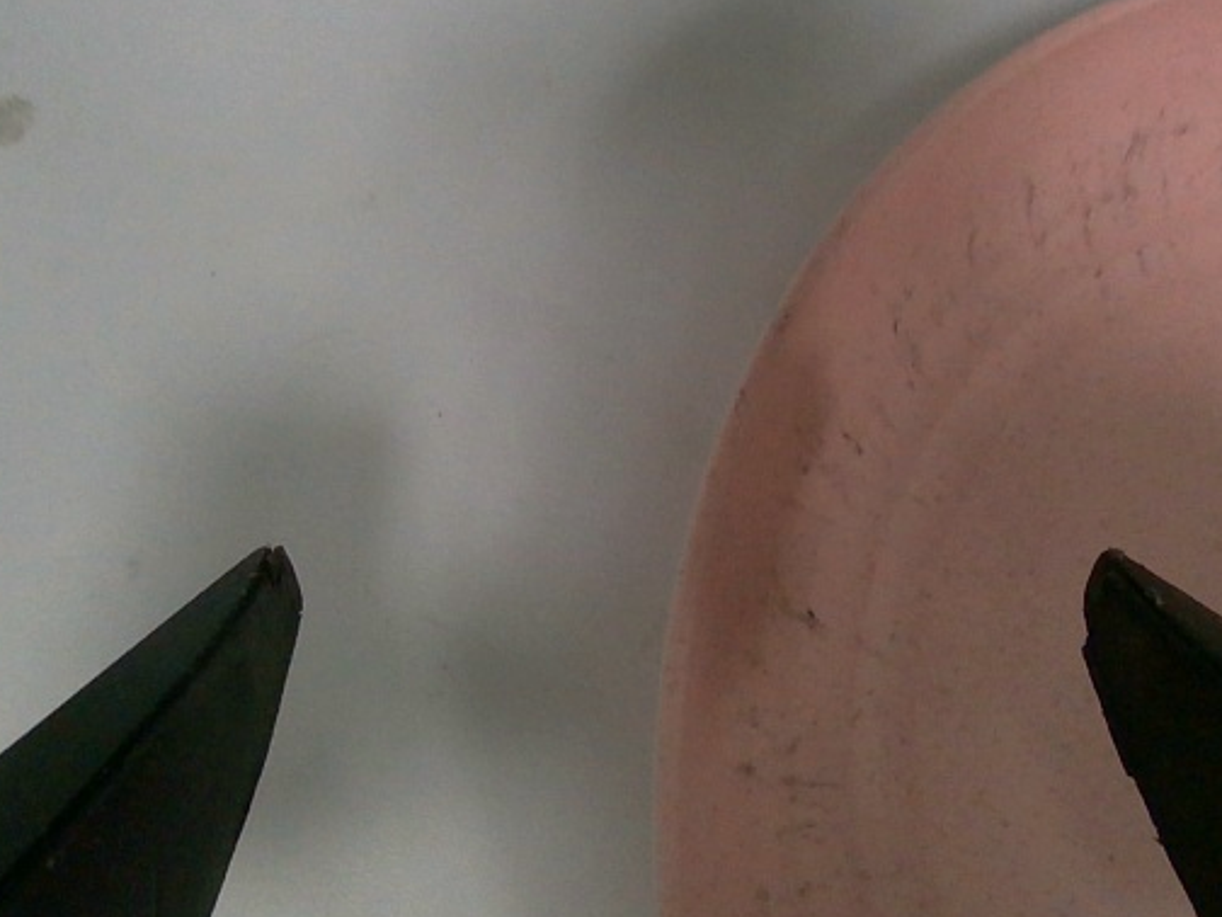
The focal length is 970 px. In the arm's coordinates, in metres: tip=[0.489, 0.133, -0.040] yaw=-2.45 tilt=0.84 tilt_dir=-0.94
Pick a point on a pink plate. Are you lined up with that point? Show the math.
Pink plate: pixel (1065, 340)
Spot straight below the gripper: (623, 586)
Error right in the image ≈ 0.065 m
Error up in the image ≈ 0.036 m
Image right, in the arm's axes = (cos(yaw), sin(yaw)) = (cos(-2.45), sin(-2.45)) = (-0.770, -0.638)
Image up, in the arm's axes = (-sin(yaw), cos(yaw)) = (0.638, -0.770)
Move = error right * image right + error up * image up = 0.065 * (-0.770, -0.638) + 0.036 * (0.638, -0.770) = (-0.027, -0.069) m
New position = tip + move = (0.489, 0.133) + (-0.027, -0.069) = (0.462, 0.064) m
Distance to move = sqrt((-0.027)^2 + (-0.069)^2) = 0.074 m
Lined up (within 0.02 m)? 0.074 >= 0.02, so no
